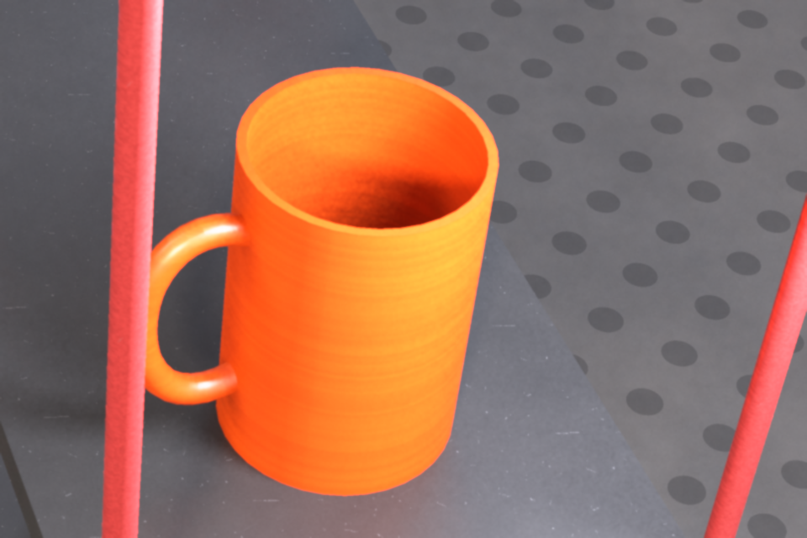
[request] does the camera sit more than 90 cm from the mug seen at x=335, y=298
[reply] No
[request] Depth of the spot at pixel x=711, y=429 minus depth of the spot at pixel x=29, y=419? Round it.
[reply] 44 cm
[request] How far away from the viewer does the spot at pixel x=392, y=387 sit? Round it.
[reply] 71 cm
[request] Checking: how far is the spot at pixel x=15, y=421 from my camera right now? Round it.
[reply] 75 cm
